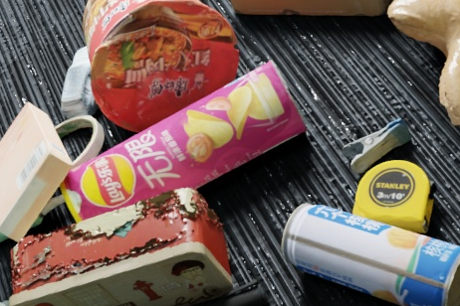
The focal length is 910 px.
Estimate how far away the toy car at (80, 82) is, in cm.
92.8
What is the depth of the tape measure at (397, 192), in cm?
70.6
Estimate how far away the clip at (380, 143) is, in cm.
74.5
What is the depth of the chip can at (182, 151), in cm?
79.2
